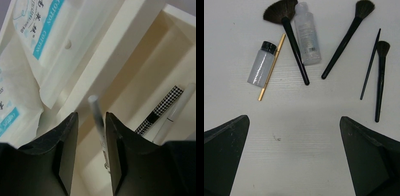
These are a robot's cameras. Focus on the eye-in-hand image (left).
The left/right displacement of the drawer @ (178, 46) relative to the tool tip is 0.089 meters right.
The left/right displacement of the white stick @ (95, 104) relative to the tool tip is 0.003 meters right.
For the fingertips to be even with the drawer @ (178, 46), the arm must advance 0.067 meters.
Looking through the camera, the white stick @ (95, 104) is about 0.142 meters away.
